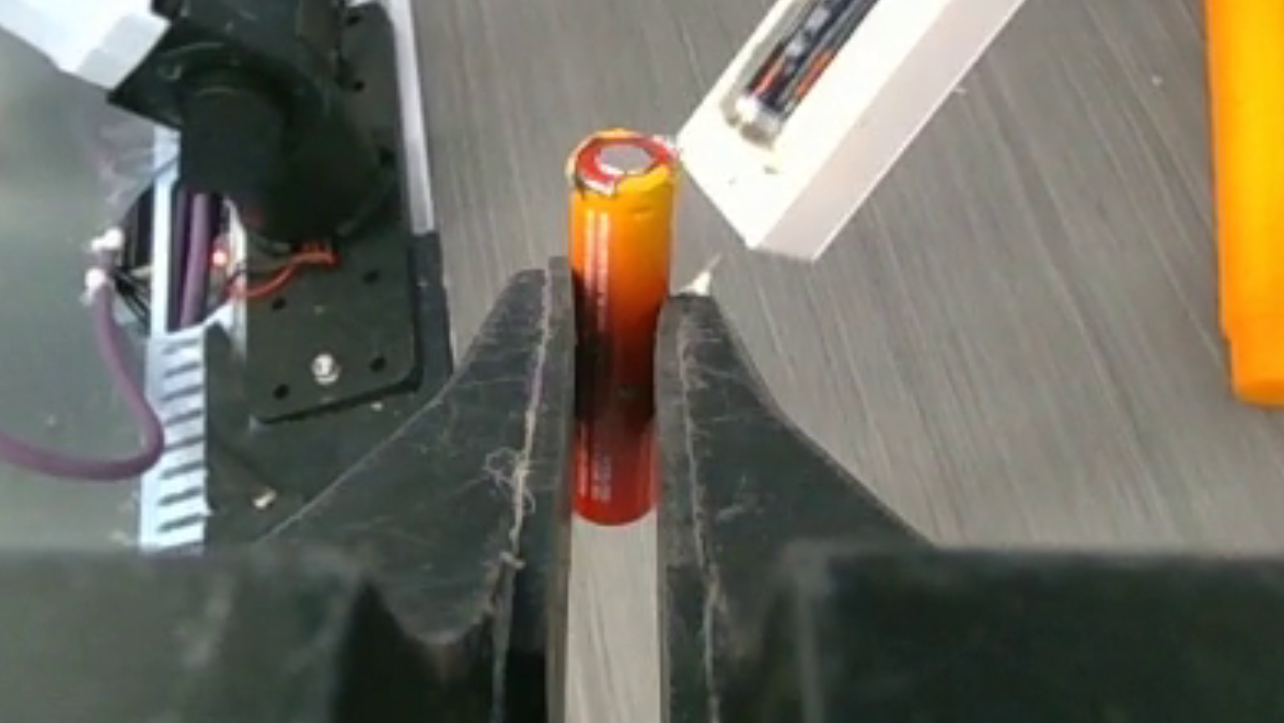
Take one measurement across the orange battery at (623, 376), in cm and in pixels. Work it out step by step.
True size ≈ 3.9 cm
Edge pixels: (623, 133), (623, 524)
Size in the image = 524 - 133 = 391 px
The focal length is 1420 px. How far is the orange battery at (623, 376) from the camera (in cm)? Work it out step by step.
Distance from the camera = focal length · true size / size in the image = 1420 · 3.9 / 391 = 14.2 cm
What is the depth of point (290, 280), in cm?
57.0
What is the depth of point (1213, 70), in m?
0.502
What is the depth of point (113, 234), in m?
0.615
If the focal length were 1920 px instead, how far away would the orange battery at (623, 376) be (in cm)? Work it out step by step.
Distance from the camera = focal length · true size / size in the image = 1920 · 3.9 / 391 = 19.2 cm
